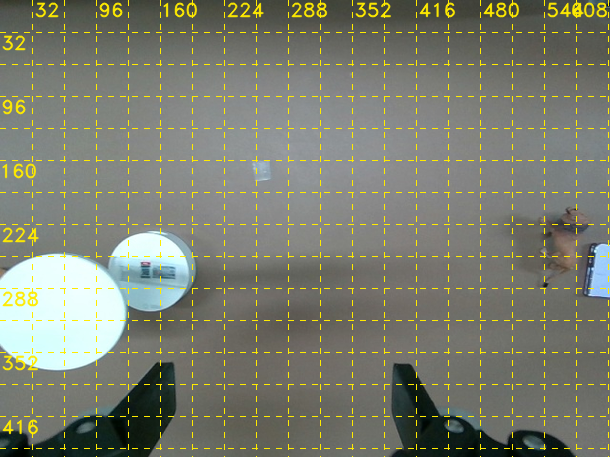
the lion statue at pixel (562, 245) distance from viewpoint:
541 mm
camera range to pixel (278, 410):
602 mm
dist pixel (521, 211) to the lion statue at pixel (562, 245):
75 mm
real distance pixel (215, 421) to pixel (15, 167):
504 mm
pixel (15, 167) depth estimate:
553 mm
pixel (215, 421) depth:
602 mm
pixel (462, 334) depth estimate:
596 mm
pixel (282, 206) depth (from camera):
568 mm
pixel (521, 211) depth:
577 mm
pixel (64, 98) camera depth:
544 mm
